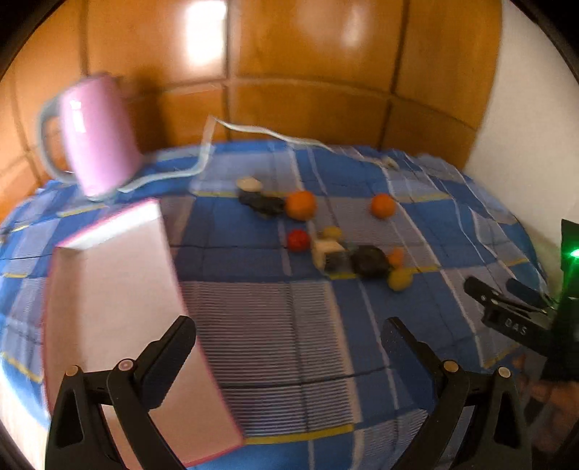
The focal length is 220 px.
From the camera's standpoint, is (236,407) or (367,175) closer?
(236,407)

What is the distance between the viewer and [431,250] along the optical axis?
28.0 centimetres

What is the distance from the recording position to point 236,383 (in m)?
0.152

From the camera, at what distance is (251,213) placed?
299 millimetres

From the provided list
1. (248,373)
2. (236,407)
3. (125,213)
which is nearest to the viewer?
(236,407)

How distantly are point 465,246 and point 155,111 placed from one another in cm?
69.9

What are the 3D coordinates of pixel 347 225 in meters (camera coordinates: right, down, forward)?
(0.083, -0.037, 0.300)

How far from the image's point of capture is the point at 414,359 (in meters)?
0.069

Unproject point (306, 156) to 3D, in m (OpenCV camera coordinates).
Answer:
(0.038, -0.189, 0.412)

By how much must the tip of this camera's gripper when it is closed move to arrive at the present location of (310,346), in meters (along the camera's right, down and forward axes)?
(0.020, 0.048, 0.050)

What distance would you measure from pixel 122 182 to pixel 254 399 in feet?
1.352

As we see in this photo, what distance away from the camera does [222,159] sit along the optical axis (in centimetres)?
40.3

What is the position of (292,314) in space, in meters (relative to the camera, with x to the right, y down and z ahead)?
(0.004, 0.059, 0.203)

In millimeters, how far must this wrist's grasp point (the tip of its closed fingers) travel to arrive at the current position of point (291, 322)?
73

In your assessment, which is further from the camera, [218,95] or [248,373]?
[218,95]

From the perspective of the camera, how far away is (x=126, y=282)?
200 mm

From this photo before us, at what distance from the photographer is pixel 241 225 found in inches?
11.08

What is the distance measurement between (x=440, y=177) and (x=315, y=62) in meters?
0.421

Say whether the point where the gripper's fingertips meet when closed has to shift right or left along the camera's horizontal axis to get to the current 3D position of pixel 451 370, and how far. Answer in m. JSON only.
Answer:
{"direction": "right", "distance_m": 0.059}

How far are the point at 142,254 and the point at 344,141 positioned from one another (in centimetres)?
50.7

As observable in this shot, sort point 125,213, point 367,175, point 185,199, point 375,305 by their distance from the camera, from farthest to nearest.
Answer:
point 367,175, point 185,199, point 125,213, point 375,305

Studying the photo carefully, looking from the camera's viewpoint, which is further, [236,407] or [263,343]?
[263,343]

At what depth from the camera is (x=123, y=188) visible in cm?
32.2

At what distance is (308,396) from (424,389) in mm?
117

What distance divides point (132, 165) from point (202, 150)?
159mm

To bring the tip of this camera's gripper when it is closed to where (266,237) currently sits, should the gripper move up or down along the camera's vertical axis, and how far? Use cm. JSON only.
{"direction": "up", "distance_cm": 5.2}

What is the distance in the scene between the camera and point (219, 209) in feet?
0.982
